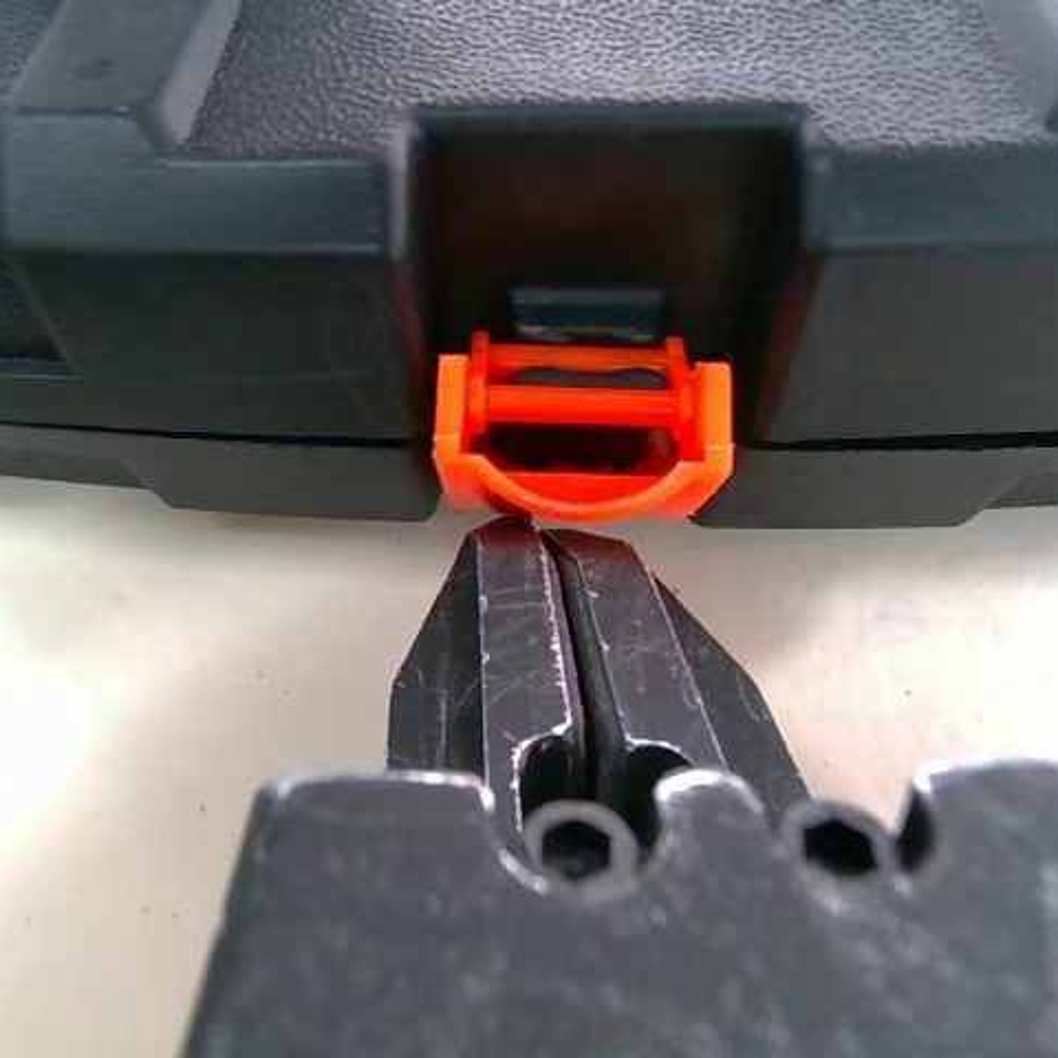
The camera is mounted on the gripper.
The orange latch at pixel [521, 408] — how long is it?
2.8 centimeters
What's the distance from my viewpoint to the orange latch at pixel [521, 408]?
8.4 centimeters
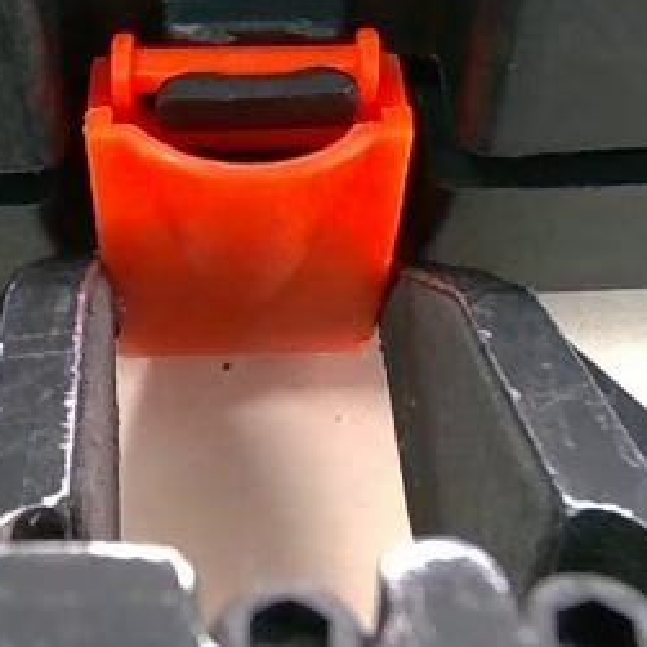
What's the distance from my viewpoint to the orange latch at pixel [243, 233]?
8.7 centimeters
